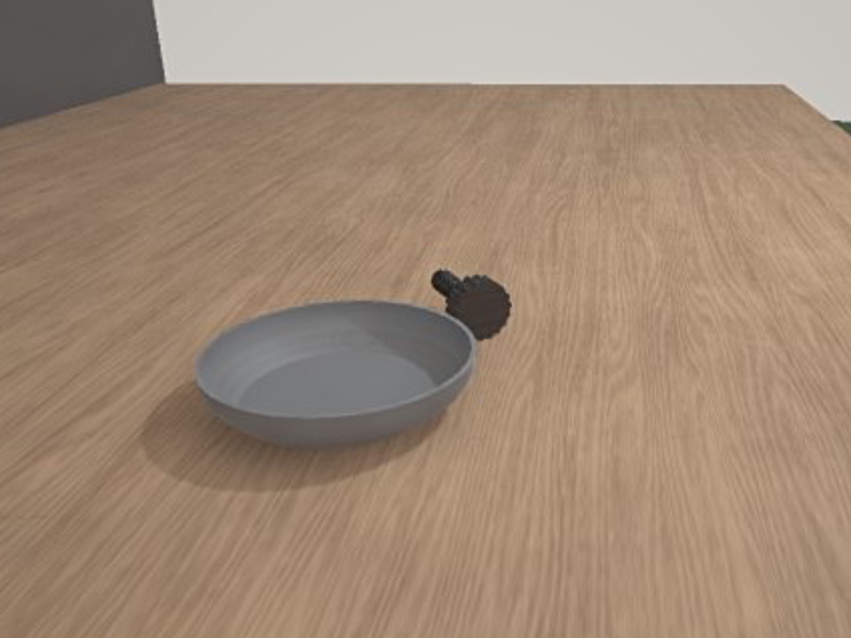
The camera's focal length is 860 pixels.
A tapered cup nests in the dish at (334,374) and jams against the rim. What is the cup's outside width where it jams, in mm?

~104 mm

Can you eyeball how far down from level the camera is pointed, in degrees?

~22 degrees

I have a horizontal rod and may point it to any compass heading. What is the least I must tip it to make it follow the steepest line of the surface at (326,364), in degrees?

~1 degree

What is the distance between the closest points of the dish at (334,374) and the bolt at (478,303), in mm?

~14 mm

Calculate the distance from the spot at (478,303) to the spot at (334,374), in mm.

~73 mm

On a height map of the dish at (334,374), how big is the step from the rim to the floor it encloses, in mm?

~19 mm

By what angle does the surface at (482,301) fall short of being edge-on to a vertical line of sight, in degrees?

~0 degrees

